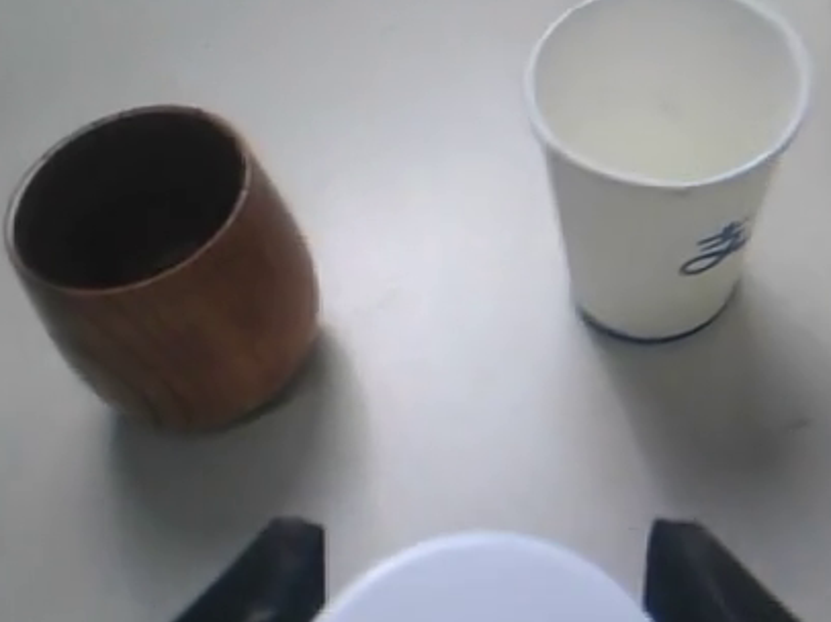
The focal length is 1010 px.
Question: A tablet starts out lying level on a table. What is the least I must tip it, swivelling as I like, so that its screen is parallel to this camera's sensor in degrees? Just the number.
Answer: 37

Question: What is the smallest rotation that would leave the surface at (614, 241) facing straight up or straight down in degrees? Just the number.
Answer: 82

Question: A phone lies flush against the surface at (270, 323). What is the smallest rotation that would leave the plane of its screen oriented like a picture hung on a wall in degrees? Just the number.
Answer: 2

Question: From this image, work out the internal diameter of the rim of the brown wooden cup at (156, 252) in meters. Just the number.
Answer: 0.063

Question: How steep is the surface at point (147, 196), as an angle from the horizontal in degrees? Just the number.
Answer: 84

